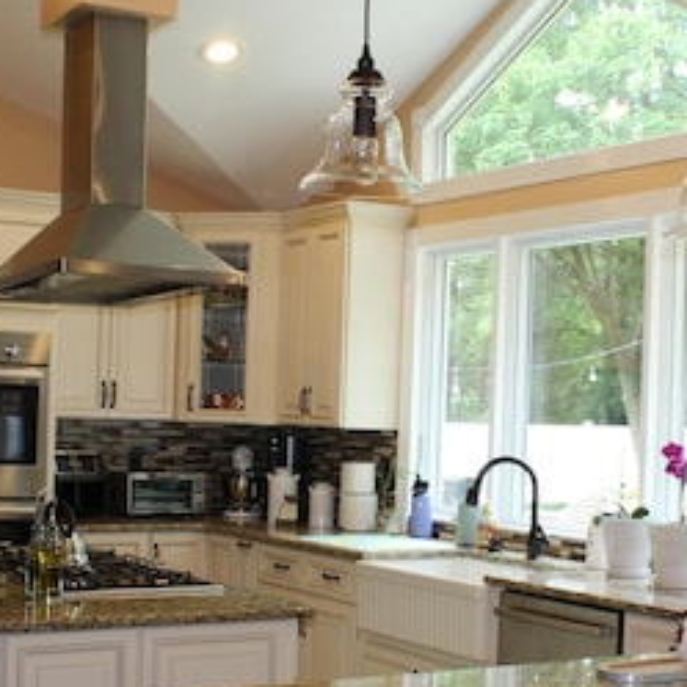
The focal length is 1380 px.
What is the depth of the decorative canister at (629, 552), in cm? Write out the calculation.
Opposite edges: (626, 517), (626, 580)
True size ≈ 20.8 cm
Size in the image = 580 − 517 = 63 px
Distance = focal length × true size / size in the image = 1380 × 20.8 / 63 = 455.6 cm
